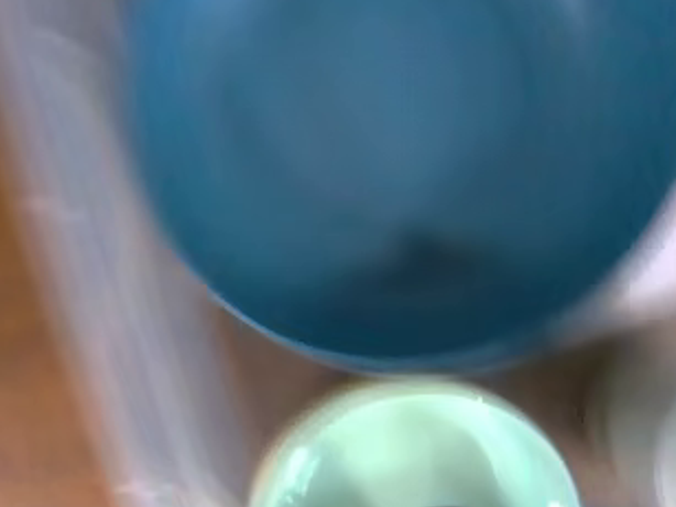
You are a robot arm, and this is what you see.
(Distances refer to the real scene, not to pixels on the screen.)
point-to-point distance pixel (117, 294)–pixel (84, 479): 9.0 centimetres
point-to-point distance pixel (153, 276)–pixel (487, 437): 16.1 centimetres
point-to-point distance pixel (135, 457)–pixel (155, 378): 3.9 centimetres
